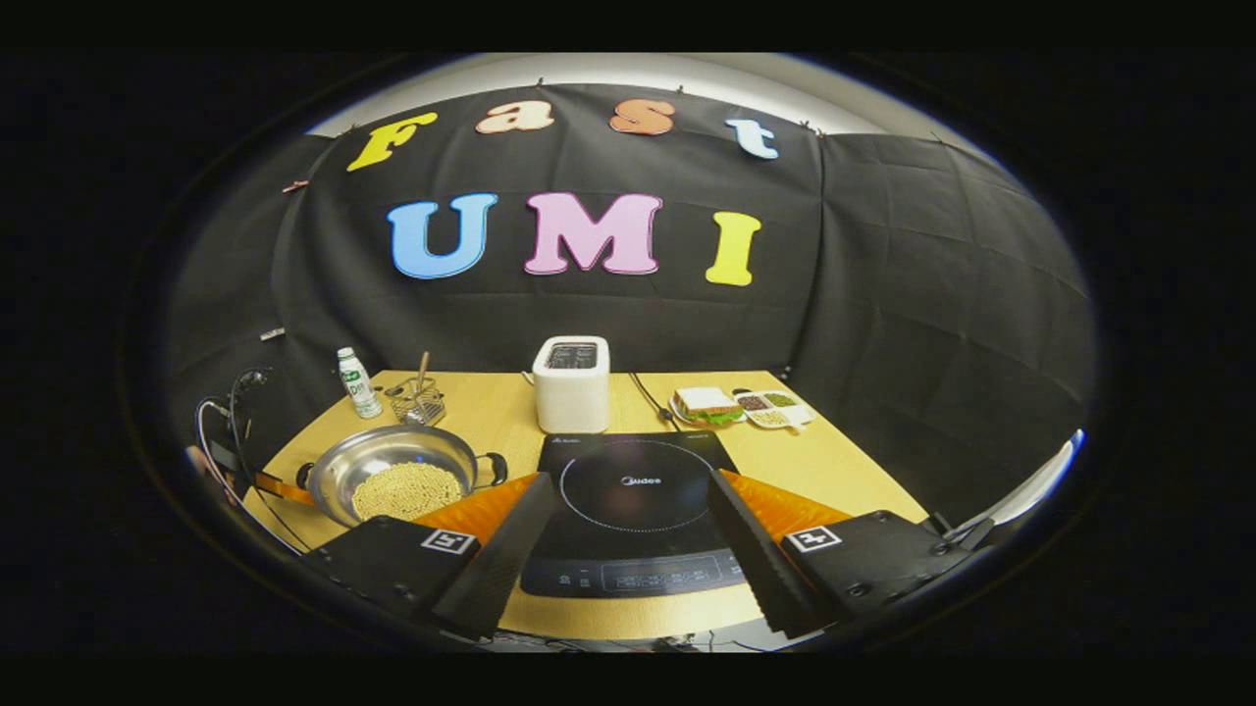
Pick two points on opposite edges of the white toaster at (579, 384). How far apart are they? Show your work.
Real size ~ 11.8 cm
Endpoints: (535, 384), (608, 384)
Size in the image = 608 - 535 = 73 px
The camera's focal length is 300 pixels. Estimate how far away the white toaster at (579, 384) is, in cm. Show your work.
Depth = focal length * real size / size in the image = 300 * 11.8 / 73 = 48.5 cm
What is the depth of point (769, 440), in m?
0.51
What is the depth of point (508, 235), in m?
0.72
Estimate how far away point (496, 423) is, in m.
0.57
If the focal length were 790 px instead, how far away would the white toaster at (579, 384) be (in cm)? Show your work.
Depth = focal length * real size / size in the image = 790 * 11.8 / 73 = 127.7 cm
